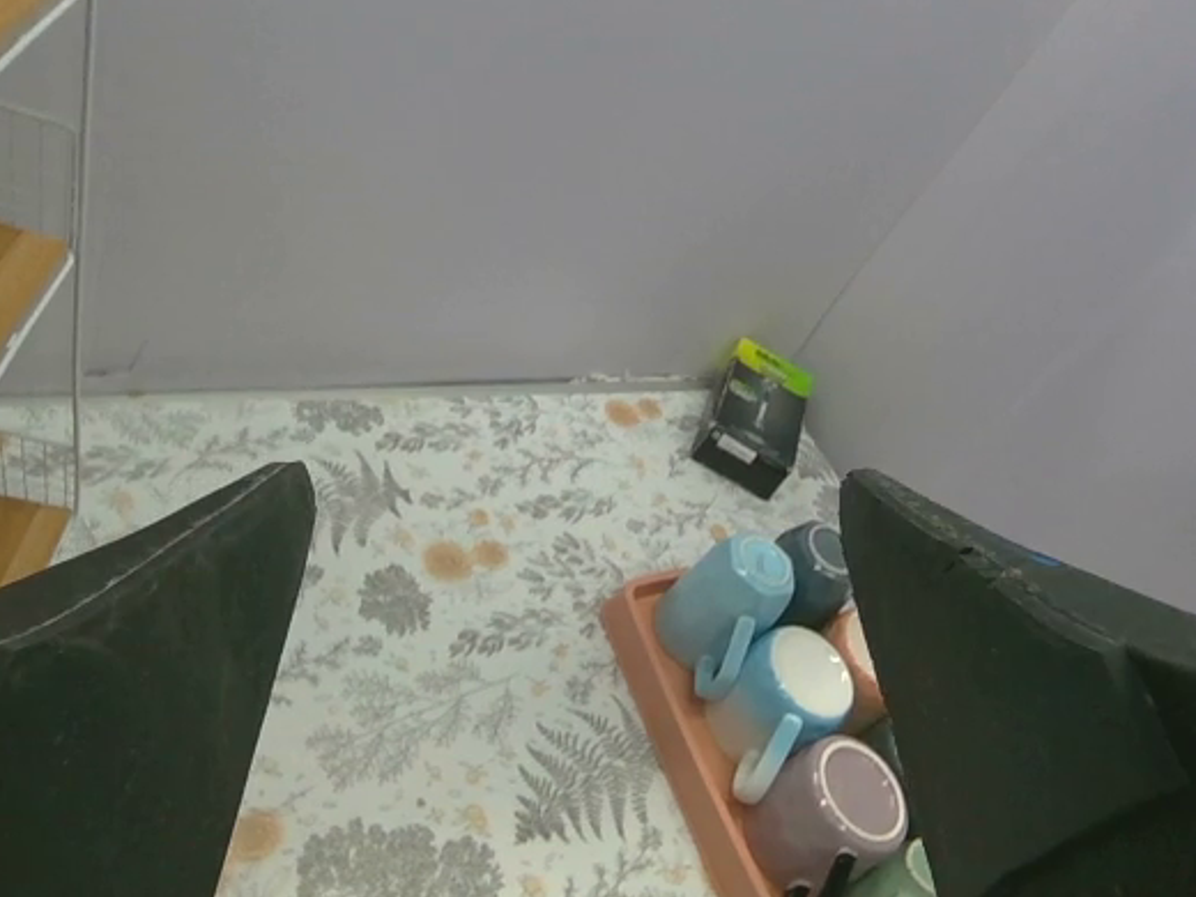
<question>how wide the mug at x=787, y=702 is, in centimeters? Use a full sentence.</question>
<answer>A gripper closing on the mug at x=787, y=702 needs an opening of about 6.7 cm.</answer>
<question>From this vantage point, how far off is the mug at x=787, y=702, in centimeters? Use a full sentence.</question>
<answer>The estimated depth of the mug at x=787, y=702 from the camera is 65.4 cm.</answer>
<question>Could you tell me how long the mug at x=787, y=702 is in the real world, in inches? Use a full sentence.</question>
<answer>The true length of the mug at x=787, y=702, not its pixel size, is 4.5 in.</answer>
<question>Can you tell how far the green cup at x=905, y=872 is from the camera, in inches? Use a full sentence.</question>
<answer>The estimated depth of the green cup at x=905, y=872 from the camera is 24.1 in.</answer>
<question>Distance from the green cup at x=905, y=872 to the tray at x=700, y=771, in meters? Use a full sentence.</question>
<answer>Between the tray at x=700, y=771 and the green cup at x=905, y=872, the distance is 0.152 m.</answer>
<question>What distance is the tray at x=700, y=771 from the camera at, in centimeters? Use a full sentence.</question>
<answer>In this image, the depth of the tray at x=700, y=771 is roughly 66.3 cm.</answer>
